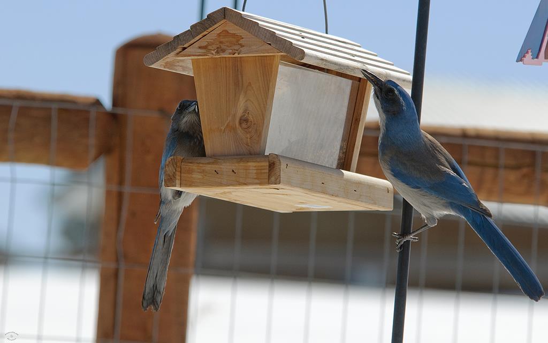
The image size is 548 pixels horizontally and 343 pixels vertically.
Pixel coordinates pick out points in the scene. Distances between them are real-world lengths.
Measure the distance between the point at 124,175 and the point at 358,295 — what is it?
44.4ft

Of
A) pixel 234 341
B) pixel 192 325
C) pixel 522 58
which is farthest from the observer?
pixel 234 341

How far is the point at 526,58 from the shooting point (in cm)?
407

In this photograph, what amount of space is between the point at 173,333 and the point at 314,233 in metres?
1.43

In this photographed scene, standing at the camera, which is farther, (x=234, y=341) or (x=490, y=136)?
(x=234, y=341)

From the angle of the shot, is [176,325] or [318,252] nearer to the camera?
[176,325]

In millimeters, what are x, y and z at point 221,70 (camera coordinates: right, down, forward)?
(-184, -352, 4793)

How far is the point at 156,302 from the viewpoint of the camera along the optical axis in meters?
5.85

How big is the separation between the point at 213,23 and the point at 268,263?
19867 millimetres

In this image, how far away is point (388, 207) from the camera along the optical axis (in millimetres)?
5070

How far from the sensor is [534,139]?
7.05 meters

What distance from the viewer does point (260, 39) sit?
4.34 metres

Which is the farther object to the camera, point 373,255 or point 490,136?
point 373,255

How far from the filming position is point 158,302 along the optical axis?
5852 millimetres

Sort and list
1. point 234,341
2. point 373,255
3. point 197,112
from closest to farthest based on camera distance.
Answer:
point 197,112 < point 234,341 < point 373,255

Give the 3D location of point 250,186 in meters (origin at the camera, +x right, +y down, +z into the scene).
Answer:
(-0.08, 0.05, 4.35)

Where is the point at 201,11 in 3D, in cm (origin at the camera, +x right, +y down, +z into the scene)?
(-30, -66, 570)

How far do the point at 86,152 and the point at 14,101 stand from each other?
44 cm

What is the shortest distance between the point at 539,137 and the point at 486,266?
56.3 ft

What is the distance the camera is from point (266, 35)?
4.30 m

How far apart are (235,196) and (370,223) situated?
19.6m

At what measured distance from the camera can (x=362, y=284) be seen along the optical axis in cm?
772

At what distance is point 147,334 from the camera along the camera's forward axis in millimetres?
6836
